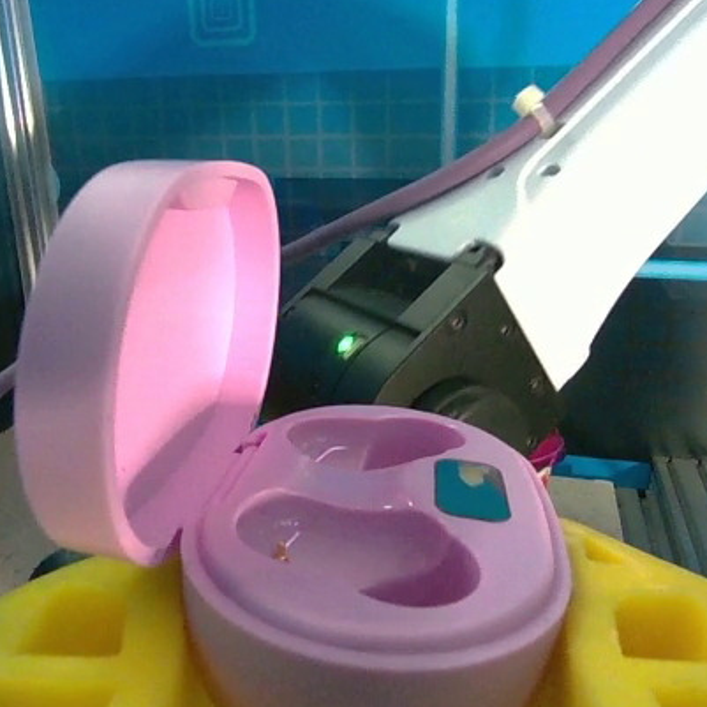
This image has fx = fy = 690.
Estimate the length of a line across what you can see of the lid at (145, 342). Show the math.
Physical span ≈ 3.8 cm
Opposite edges: (118, 556), (169, 163)
Span in the image = √((169 − 118)² + (556 − 163)²) = 396 px
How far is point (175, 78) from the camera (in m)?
0.759
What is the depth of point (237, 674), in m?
0.063
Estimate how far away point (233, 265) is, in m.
0.101
